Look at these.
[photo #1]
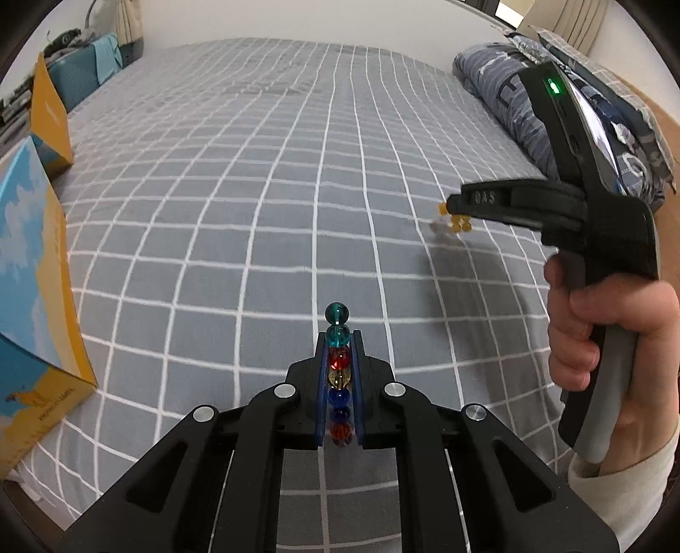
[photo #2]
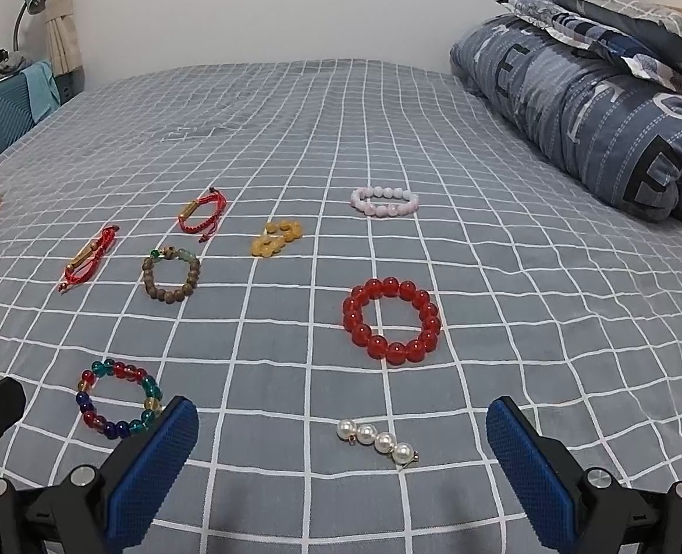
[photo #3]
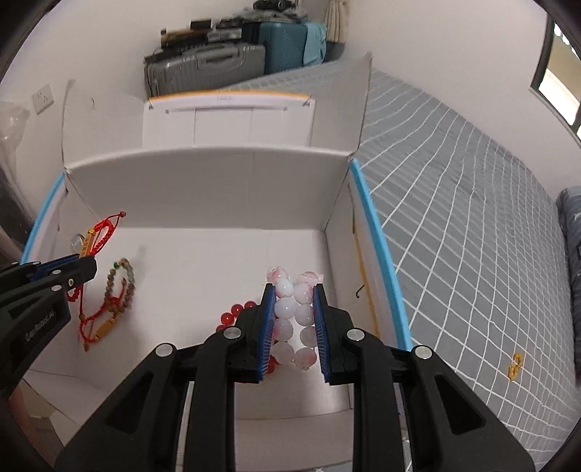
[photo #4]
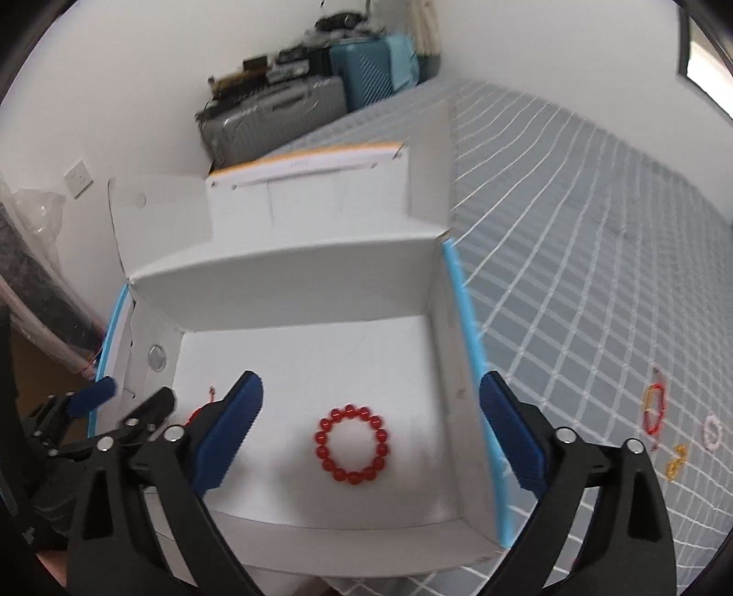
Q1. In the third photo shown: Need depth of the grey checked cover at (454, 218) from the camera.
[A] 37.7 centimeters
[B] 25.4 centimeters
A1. [A] 37.7 centimeters

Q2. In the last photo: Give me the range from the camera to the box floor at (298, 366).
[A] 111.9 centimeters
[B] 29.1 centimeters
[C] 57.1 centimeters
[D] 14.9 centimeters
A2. [B] 29.1 centimeters

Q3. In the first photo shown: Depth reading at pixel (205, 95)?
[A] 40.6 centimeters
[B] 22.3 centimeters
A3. [A] 40.6 centimeters

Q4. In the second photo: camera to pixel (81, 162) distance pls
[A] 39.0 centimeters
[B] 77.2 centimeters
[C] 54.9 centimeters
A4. [C] 54.9 centimeters

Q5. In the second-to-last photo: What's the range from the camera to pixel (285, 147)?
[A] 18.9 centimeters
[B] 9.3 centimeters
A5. [A] 18.9 centimeters

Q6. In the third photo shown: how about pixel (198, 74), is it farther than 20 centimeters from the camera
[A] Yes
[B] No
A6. [A] Yes

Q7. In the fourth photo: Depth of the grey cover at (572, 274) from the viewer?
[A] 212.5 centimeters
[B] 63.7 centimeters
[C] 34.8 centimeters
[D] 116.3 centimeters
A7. [C] 34.8 centimeters

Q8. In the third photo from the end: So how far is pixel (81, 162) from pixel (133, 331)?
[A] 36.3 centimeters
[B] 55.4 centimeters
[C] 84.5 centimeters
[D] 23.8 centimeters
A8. [B] 55.4 centimeters

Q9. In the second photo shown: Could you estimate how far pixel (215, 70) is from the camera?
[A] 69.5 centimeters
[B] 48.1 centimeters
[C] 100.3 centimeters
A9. [C] 100.3 centimeters

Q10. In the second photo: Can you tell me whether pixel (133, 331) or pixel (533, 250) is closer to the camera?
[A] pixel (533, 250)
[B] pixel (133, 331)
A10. [B] pixel (133, 331)

